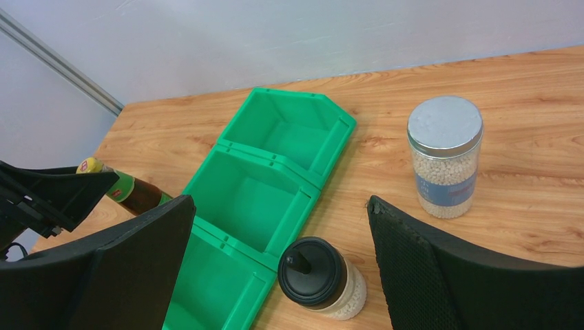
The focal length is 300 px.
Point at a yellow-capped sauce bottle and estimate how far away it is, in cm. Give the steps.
Position in the image: (132, 192)
Endpoints: (113, 199), (129, 175)
Apparent size = √((129 - 113)² + (199 - 175)²) = 29 px
Actual size ≈ 3.9 cm
Distance from the camera = focal length · actual size / apparent size = 300 · 3.9 / 29 = 40.3 cm
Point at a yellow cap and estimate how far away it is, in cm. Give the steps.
Position in the image: (91, 165)
Endpoints: (79, 165), (103, 164)
Apparent size = √((103 - 79)² + (165 - 164)²) = 24 px
Actual size ≈ 3.0 cm
Distance from the camera = focal length · actual size / apparent size = 300 · 3.0 / 24 = 37.5 cm
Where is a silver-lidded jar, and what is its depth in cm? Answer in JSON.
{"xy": [445, 122], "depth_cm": 24.5}
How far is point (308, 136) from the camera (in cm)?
50.0
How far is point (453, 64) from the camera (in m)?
0.454
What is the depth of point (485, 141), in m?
0.372
